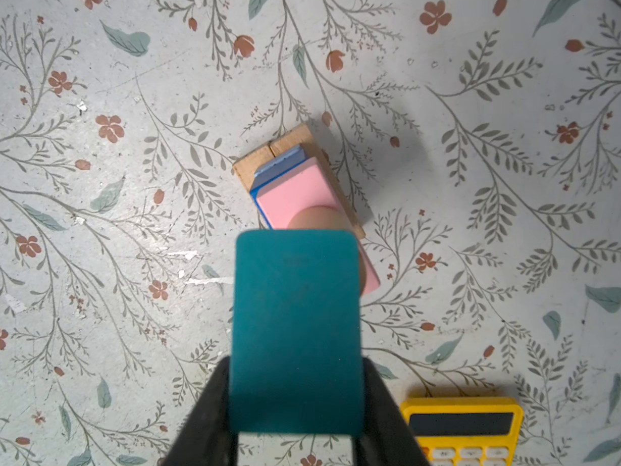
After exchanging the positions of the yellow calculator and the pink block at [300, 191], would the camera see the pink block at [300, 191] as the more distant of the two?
yes
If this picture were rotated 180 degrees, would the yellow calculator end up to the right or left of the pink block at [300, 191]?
left
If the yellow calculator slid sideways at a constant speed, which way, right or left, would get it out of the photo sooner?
right
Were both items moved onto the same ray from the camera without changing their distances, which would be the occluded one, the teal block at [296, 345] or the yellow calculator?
the yellow calculator
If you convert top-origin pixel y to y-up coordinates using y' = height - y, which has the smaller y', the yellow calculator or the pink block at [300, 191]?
the yellow calculator
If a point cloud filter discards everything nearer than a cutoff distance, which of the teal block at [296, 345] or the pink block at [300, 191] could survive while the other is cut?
the pink block
